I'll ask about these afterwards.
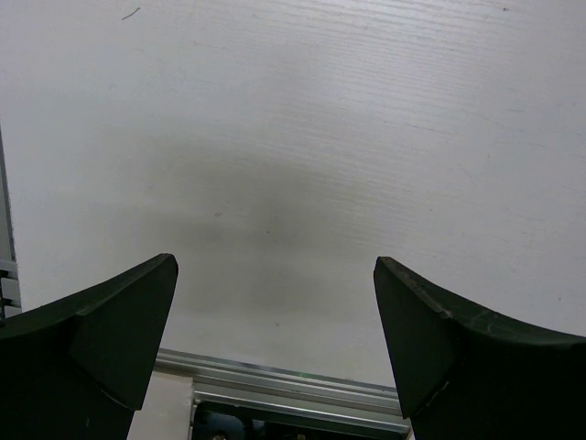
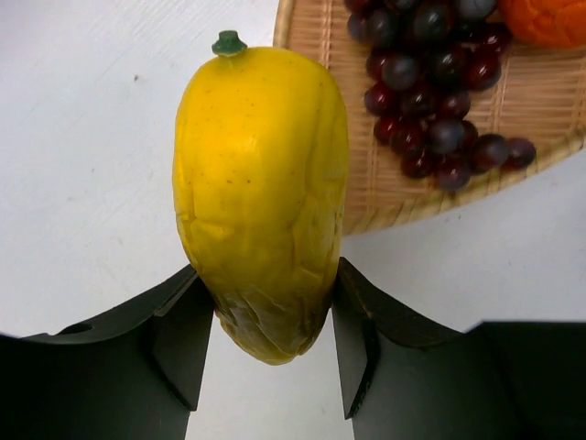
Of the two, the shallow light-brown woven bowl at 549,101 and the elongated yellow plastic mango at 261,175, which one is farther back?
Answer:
the shallow light-brown woven bowl
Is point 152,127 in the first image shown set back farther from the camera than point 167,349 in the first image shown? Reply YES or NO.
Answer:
NO
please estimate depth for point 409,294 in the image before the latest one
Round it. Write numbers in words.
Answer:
eleven centimetres
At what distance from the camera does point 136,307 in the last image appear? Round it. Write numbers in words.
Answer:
nine centimetres
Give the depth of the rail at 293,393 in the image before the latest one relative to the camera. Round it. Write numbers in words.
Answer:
thirty-three centimetres
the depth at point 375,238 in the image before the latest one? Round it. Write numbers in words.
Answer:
twenty-six centimetres
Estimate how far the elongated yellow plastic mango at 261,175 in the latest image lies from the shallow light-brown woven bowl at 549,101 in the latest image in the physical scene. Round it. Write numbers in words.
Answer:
twenty-three centimetres
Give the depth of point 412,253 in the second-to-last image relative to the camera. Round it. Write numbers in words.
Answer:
twenty-seven centimetres
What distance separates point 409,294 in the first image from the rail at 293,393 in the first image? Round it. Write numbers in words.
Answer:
twenty-six centimetres
